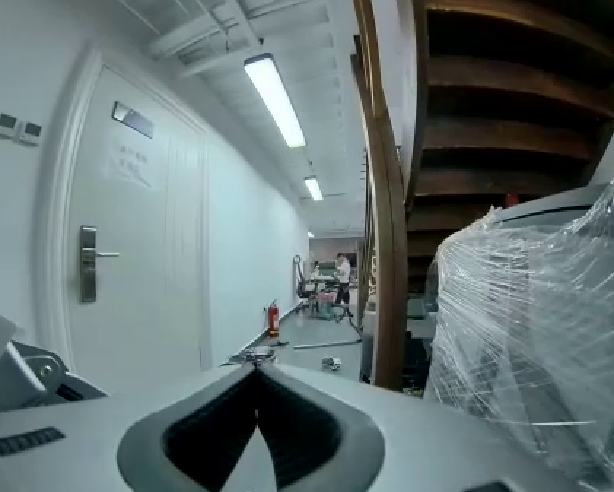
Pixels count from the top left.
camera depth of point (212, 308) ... 1.74 meters
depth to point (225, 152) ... 2.08 meters
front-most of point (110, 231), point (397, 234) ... Point (110, 231)
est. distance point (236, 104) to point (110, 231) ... 2.02 meters
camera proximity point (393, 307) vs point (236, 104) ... Point (393, 307)
